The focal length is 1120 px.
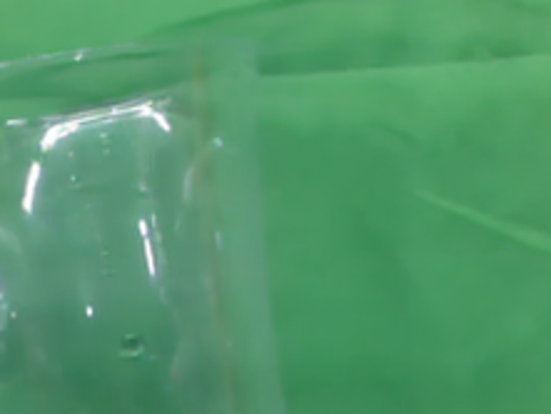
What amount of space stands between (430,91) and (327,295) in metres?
0.057

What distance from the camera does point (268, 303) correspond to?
28.2cm

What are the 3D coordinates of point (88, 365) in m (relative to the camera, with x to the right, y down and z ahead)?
(-0.042, 0.035, 0.247)

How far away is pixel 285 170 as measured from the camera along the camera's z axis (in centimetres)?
29.0

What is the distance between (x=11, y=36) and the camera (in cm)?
29.5

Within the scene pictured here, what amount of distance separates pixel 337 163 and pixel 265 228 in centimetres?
2.5

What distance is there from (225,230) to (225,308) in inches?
0.81

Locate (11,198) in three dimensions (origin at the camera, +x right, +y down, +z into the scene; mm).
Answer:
(-60, -2, 251)

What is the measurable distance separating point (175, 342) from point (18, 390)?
0.120ft

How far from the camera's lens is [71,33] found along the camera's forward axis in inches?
11.61

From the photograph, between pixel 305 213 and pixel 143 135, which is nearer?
pixel 143 135

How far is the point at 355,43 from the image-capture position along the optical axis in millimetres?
291

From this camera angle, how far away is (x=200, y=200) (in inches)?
10.27

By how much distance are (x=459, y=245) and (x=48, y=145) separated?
10.6 cm

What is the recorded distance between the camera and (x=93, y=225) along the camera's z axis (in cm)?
25.0

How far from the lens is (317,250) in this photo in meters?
0.288

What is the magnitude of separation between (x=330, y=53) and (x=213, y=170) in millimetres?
46

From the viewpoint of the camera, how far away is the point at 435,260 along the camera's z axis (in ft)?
0.941

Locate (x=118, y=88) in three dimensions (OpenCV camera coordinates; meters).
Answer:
(-0.041, -0.031, 0.293)

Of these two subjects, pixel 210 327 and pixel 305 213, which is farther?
pixel 305 213
